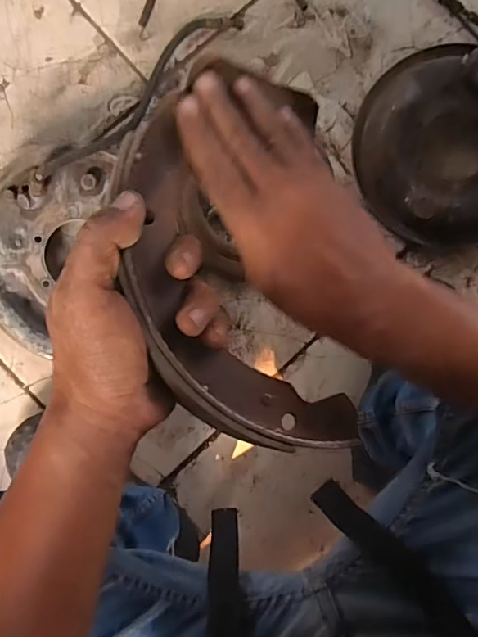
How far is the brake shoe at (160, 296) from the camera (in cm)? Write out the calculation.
Edges: (254, 75), (301, 447)
Real span parallel to the image plane ≈ 20.5 cm
Apparent span = √((301 - 254)² + (447 - 75)²) = 375 px
Focal length ≈ 510 px
Depth = focal length · real span / apparent span = 510 · 20.5 / 375 = 27.9 cm
